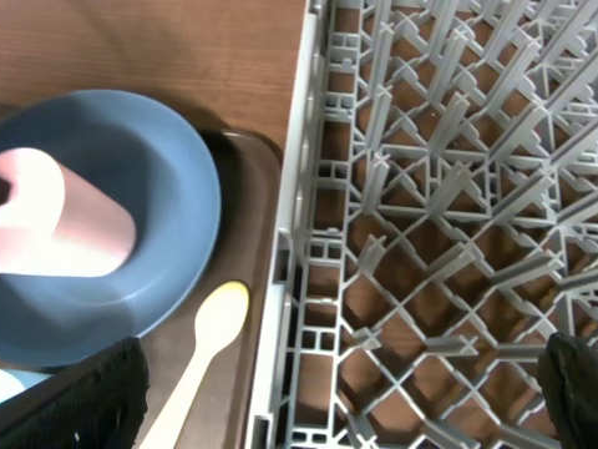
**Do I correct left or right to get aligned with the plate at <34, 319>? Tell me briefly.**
Left!

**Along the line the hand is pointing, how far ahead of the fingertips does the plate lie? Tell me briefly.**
Around 163 millimetres forward.

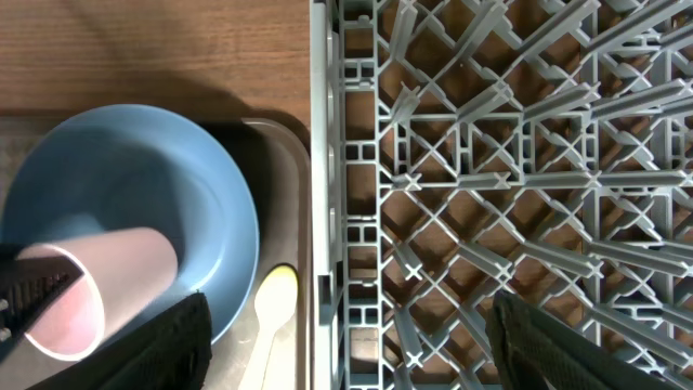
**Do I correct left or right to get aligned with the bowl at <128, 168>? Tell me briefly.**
Left!

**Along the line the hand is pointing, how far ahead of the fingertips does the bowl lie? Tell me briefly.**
Around 208 millimetres forward.

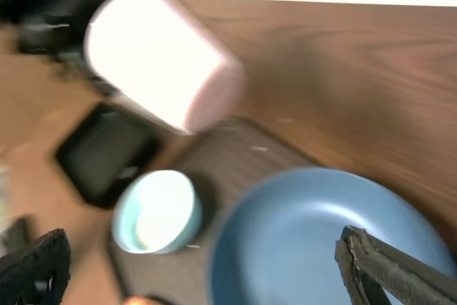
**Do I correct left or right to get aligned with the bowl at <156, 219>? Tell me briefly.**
Left!

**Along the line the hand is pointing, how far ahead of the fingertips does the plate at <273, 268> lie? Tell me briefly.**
Around 149 millimetres forward.

